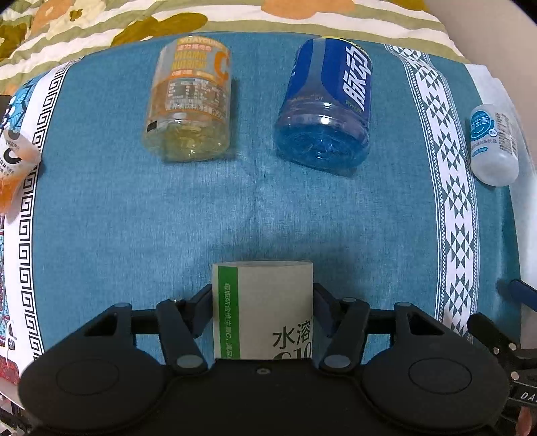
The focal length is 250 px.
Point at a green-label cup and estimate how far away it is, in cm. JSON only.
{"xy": [265, 309], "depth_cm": 11.6}
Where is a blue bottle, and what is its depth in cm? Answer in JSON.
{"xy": [327, 107], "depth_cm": 12.7}
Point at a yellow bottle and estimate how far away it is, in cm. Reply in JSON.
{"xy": [190, 101], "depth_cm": 12.7}
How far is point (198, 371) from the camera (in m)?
0.06
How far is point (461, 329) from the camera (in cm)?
18.6
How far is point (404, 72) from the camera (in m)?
0.20
